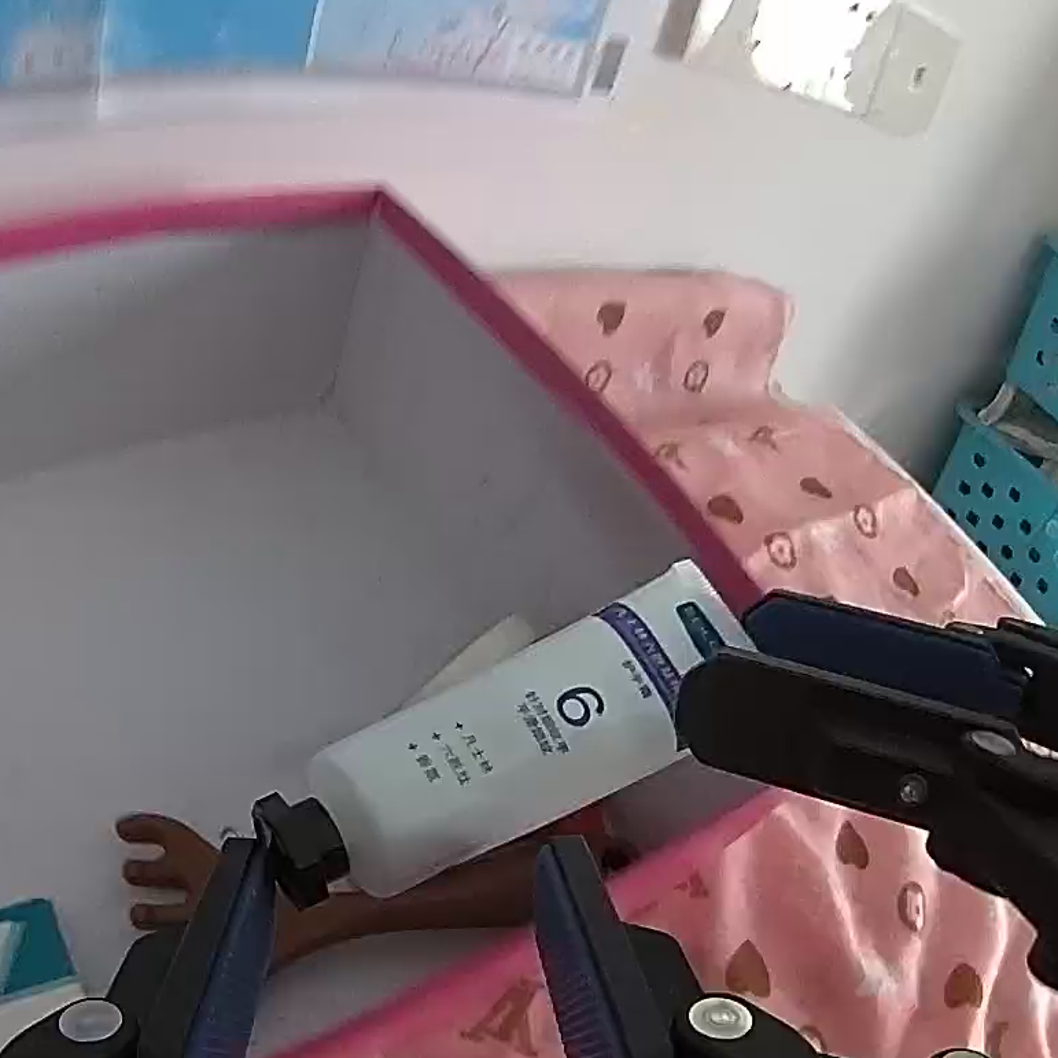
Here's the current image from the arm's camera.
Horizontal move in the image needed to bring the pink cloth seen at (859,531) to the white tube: left.
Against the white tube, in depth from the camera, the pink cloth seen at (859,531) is farther.
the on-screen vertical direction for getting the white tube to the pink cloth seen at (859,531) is up
